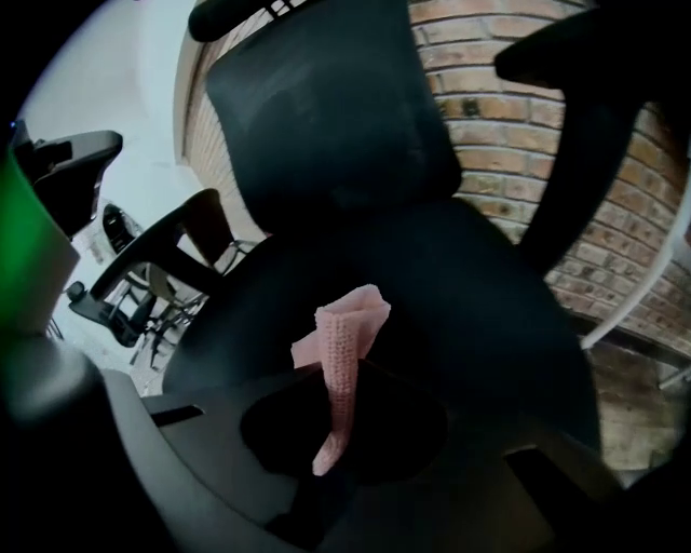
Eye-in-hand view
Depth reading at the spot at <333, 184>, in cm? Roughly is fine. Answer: 28
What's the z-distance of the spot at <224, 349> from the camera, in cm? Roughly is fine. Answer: 17
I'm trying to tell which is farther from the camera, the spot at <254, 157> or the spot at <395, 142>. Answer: spot at <254, 157>
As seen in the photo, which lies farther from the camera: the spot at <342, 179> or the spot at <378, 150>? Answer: spot at <342, 179>
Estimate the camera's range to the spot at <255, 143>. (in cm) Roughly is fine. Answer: 25
